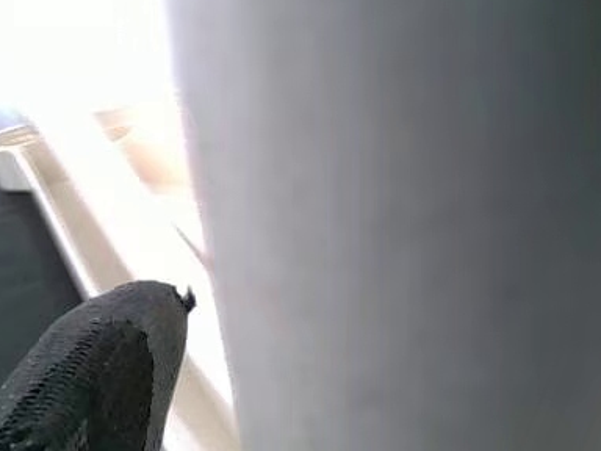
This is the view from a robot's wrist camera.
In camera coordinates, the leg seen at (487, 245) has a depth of five centimetres.
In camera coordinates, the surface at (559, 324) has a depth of six centimetres.
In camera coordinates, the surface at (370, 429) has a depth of six centimetres.
